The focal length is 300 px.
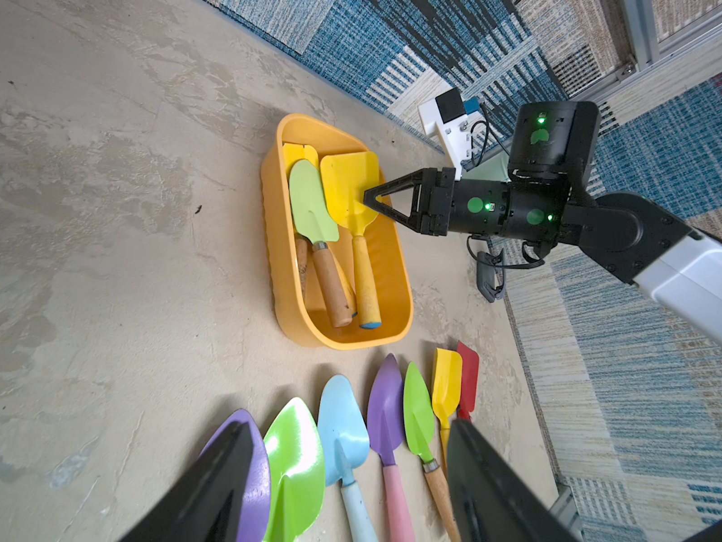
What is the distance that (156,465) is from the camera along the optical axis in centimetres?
21.2

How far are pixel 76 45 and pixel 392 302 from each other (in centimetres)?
38.5

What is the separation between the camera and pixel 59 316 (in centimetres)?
19.8

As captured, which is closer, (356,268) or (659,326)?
(356,268)

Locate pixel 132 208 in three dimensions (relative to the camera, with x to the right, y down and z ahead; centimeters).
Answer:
(-19.0, -4.9, 24.6)

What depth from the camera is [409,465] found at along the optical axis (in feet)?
1.23

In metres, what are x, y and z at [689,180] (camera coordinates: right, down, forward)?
(0.597, -0.154, 0.567)

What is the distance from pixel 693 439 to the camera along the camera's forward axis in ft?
1.78

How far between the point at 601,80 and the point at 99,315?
0.91 m

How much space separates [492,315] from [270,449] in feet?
1.76

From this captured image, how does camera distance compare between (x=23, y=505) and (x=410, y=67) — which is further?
(x=410, y=67)

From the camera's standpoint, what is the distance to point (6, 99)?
0.682ft

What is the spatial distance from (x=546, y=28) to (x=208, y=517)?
28.66 inches

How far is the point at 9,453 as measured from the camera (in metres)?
0.17

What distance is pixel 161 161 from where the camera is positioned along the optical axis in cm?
27.2

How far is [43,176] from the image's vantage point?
211 millimetres

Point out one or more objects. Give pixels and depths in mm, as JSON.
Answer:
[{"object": "light green shovel", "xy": [310, 202], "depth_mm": 337}, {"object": "yellow-orange storage box", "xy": [279, 290], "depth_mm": 295}, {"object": "yellow shovel", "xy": [349, 187], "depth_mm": 364}]
